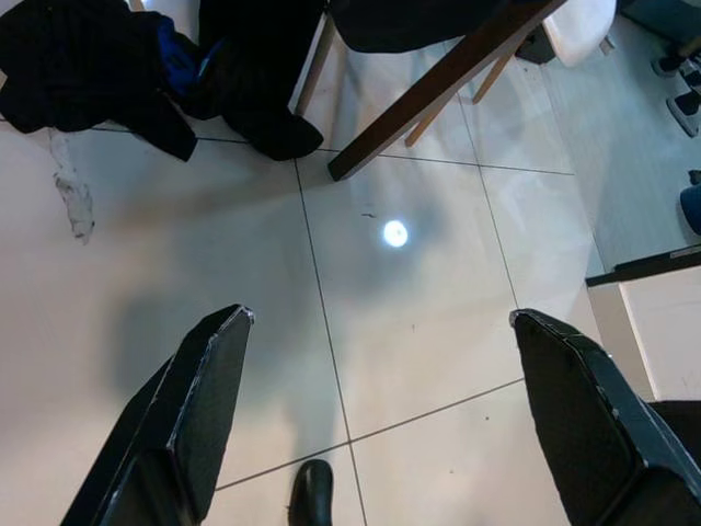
**Pick the nearer of the point at x=99, y=54 and the point at x=461, y=220.**
the point at x=99, y=54

**Pick the nearer of the point at x=412, y=276 and the point at x=181, y=32.**
the point at x=181, y=32

**Pick the nearer of the point at x=246, y=318 and the point at x=344, y=69.**
the point at x=246, y=318

**What is the distance between the camera and the point at x=303, y=256? Roughly is fine.**
845 mm

**I need the actual distance from the point at x=99, y=54 to the point at x=344, y=69, not the on-screen one. Roughly is fine.**
500 mm

**need distance the point at x=303, y=256 to the point at x=246, y=318
Roughly is fine.**
736 mm

